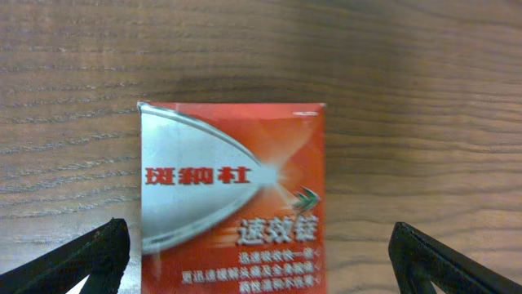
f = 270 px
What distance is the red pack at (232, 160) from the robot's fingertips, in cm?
3
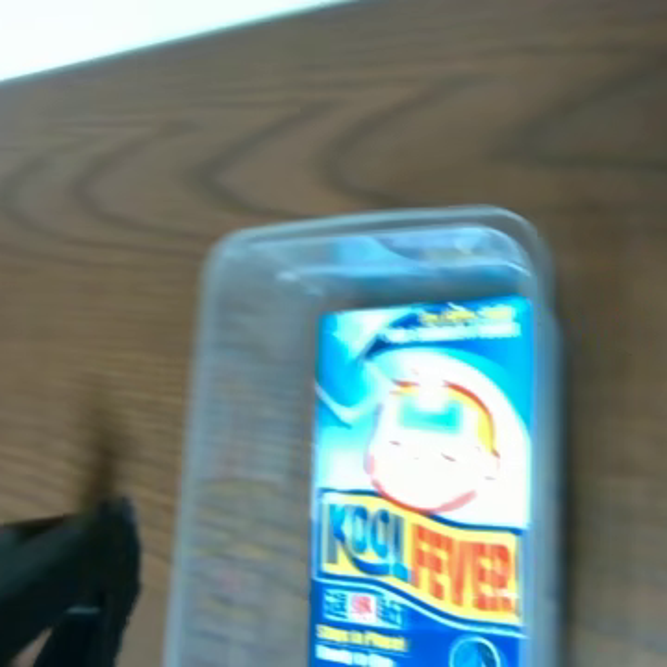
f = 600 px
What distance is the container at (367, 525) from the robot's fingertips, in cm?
17
